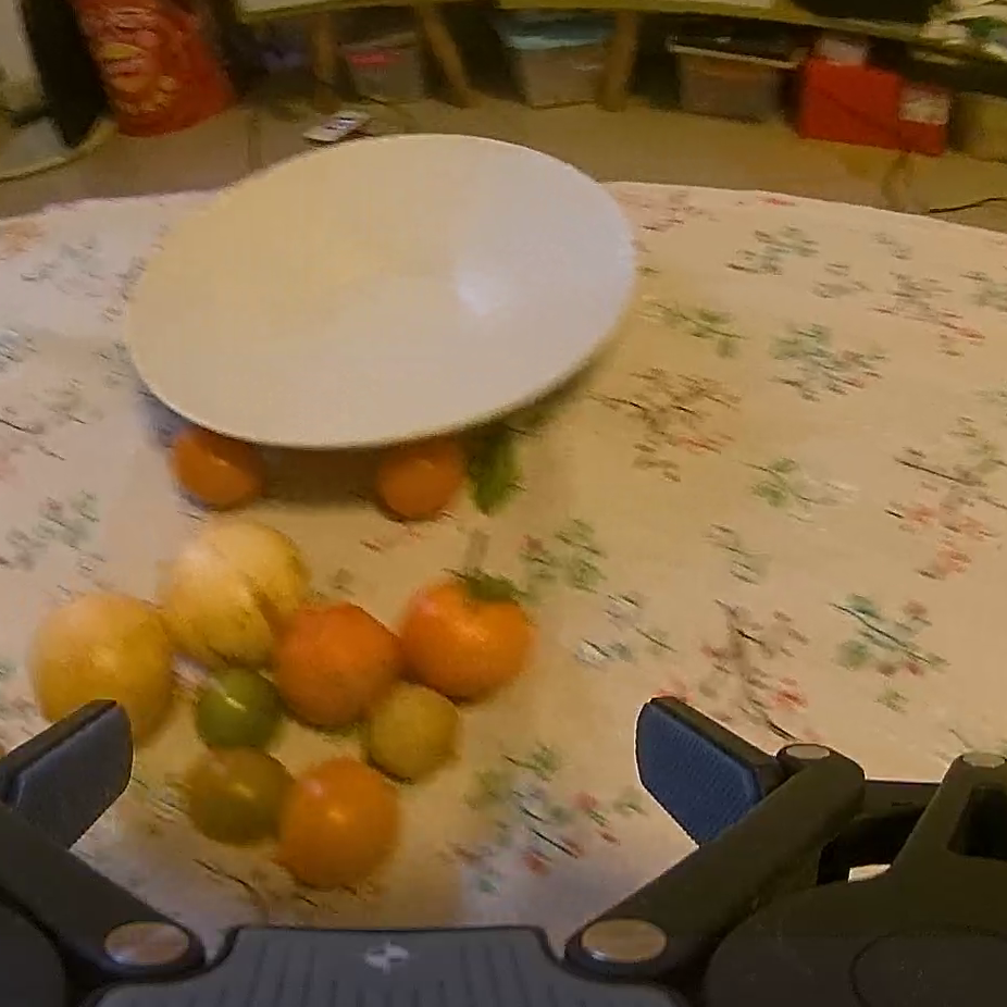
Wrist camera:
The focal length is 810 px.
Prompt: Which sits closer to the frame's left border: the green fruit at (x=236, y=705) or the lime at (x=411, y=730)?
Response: the green fruit

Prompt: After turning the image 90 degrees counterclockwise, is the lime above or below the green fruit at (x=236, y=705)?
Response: above

